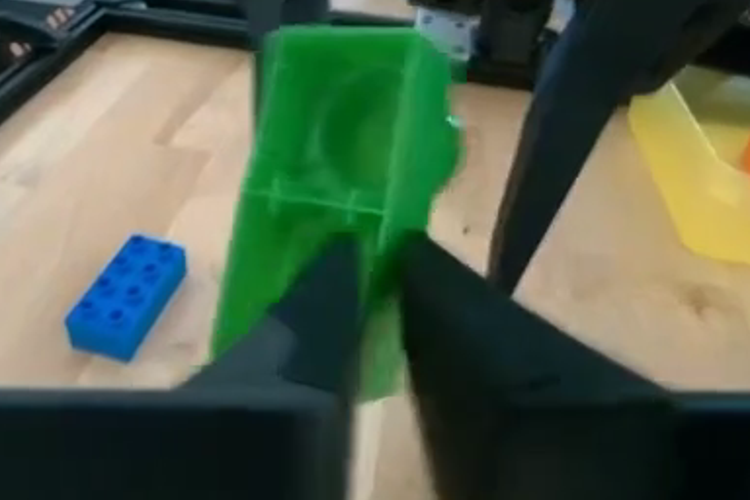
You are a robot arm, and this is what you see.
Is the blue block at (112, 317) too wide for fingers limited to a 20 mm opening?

Yes.

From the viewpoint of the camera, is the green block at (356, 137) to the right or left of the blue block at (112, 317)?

Right.

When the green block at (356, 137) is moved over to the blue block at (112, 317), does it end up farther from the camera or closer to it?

Farther.

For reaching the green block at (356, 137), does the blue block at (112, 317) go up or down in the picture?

Up.

